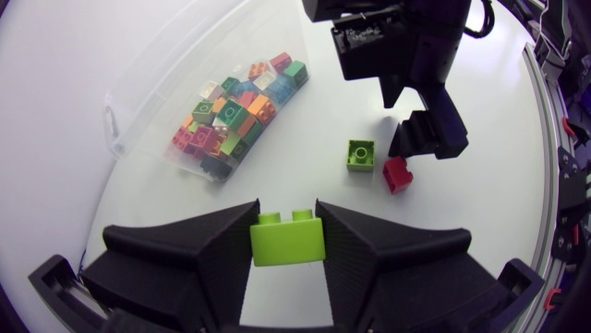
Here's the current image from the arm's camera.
| Euclidean distance the point at (x=296, y=326) to the lime brick located at (x=288, y=242) (mm) | 189 |
| extra depth of the point at (x=283, y=158) over the lime brick located at (x=288, y=242) (mm) | 196 |
| the point at (x=145, y=11) depth estimate (mm) | 377 |
| camera depth of the point at (x=296, y=326) (mm) | 180 |
| the point at (x=420, y=65) depth (mm) | 122 |
